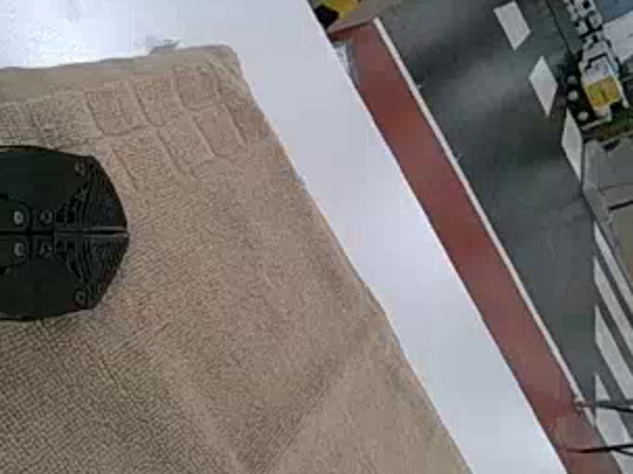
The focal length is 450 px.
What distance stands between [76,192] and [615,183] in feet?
26.63

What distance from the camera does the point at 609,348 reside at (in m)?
4.26

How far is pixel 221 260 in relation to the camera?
9.32 inches

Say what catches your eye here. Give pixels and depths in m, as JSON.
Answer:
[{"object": "textured towel", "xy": [228, 256], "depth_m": 0.241}]

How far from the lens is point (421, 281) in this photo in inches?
15.67

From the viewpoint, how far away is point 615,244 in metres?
6.04

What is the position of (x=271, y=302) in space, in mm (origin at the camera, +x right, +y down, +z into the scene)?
(-26, 37, 254)

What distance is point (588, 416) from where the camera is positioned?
325.2 centimetres

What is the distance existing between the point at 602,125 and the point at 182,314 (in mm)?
8899

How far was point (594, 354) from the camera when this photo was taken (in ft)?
12.75

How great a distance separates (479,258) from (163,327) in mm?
2729

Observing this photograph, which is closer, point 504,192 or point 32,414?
point 32,414

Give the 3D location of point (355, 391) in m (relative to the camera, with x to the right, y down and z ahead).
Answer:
(0.023, 0.096, 0.283)

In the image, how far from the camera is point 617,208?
6.52 meters

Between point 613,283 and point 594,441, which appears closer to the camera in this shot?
point 594,441

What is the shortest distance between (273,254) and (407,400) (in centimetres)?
14.7

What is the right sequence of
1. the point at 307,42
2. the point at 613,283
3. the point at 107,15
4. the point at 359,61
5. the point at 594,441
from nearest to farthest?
1. the point at 107,15
2. the point at 307,42
3. the point at 359,61
4. the point at 594,441
5. the point at 613,283

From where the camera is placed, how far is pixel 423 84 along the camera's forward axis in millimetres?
2983
